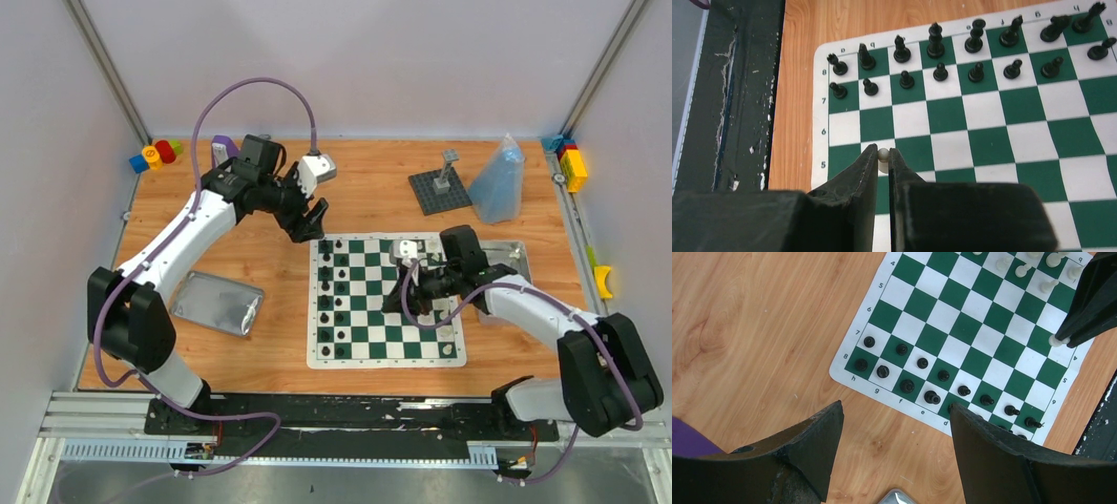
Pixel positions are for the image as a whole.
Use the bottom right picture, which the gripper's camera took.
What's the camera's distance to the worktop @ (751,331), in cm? about 31.4 cm
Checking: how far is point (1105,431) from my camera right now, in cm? about 35.0 cm
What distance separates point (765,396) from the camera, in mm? about 318 mm
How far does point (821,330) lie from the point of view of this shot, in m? about 0.319 m
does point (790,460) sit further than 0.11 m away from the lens no
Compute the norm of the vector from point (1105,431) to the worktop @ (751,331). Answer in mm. about 551 mm
